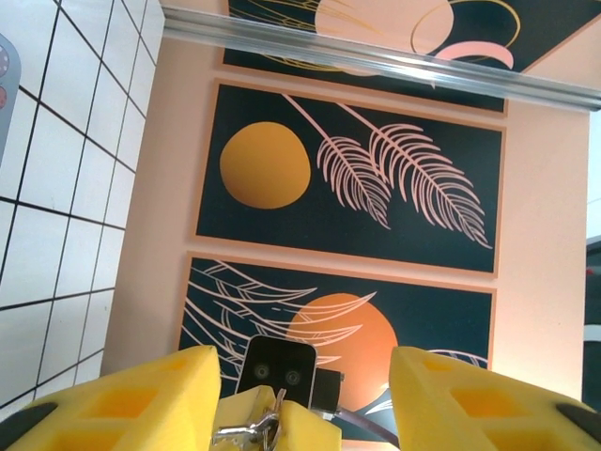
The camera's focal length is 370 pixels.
Which one is more distant from the lens: the point at x=456, y=133 or the point at x=140, y=21?
the point at x=456, y=133

Tell me the distance between the camera and the point at x=365, y=139.
about 30.2 inches

Estimate how far from the lens the point at x=406, y=156 is.
about 30.4 inches

